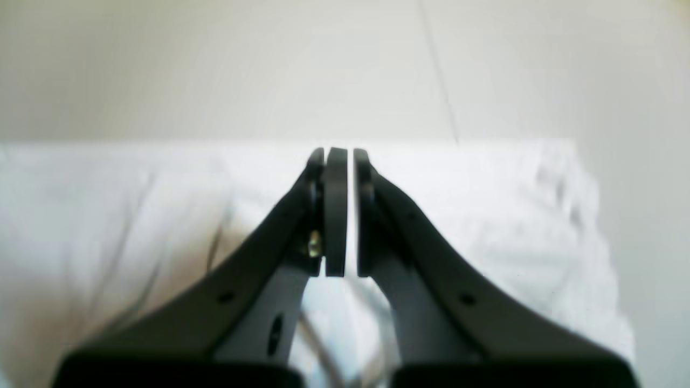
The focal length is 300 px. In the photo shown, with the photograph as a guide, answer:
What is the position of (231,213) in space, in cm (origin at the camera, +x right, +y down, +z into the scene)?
(-8.6, 1.5, 22.2)

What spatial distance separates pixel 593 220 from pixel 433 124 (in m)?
0.17

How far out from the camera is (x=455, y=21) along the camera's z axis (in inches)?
13.23

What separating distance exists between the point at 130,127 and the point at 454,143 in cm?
27.5

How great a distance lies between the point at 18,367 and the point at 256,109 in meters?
0.23

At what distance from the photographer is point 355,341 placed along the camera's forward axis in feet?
0.68

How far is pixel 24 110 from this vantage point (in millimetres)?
220

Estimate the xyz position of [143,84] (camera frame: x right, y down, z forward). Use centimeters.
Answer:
(-16.8, -9.1, 24.4)

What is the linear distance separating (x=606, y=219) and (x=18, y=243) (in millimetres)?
470

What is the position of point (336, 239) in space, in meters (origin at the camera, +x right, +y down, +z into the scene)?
(-0.003, 0.014, 0.093)

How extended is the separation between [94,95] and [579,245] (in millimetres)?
429

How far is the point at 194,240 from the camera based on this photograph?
212 millimetres

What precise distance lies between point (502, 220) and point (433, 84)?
0.15 metres

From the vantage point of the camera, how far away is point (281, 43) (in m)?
0.28

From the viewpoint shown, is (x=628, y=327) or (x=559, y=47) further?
(x=559, y=47)

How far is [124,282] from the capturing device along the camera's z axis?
195mm

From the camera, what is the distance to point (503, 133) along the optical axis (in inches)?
11.46

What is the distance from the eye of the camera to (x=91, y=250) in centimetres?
19.8

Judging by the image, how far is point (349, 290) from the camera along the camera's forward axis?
216 millimetres

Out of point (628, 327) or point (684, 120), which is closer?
point (628, 327)

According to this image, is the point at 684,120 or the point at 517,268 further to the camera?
the point at 684,120
